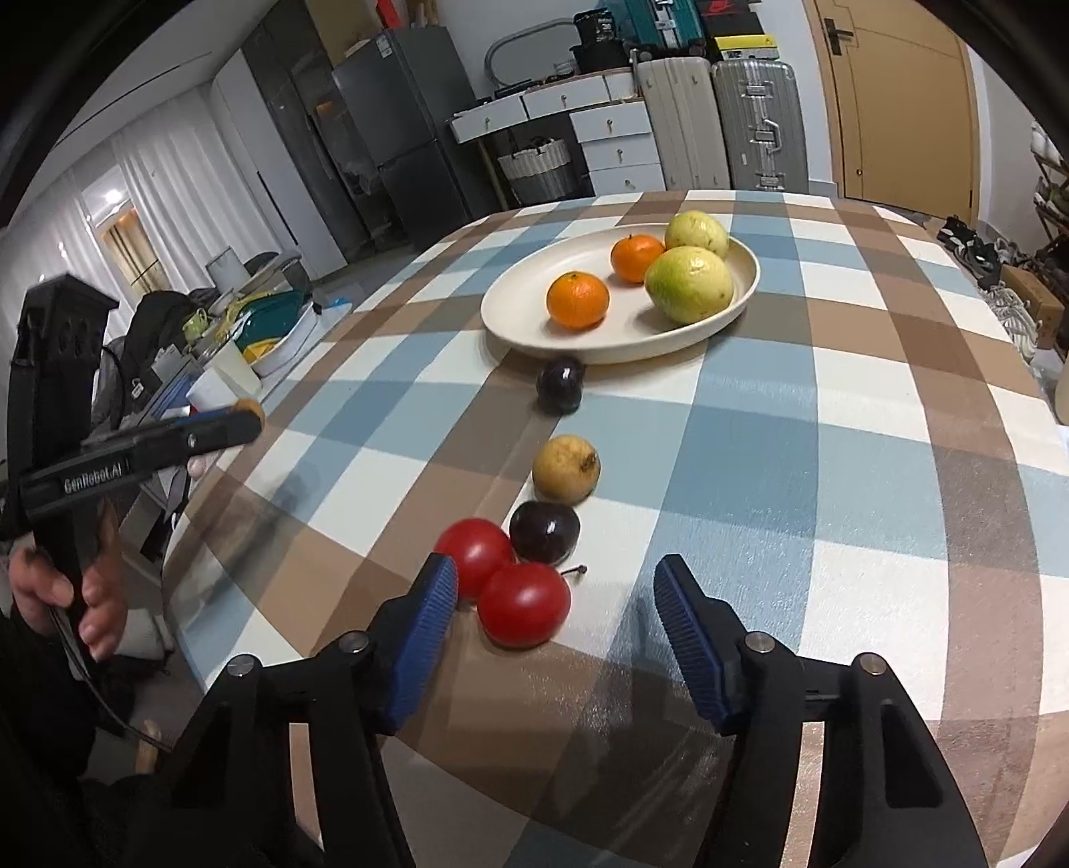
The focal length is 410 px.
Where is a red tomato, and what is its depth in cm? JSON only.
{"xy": [525, 604], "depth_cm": 12.8}
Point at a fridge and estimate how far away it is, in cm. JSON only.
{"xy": [413, 164], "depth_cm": 169.1}
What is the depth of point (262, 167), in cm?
188.8
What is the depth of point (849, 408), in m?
0.17
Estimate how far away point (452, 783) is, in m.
0.11
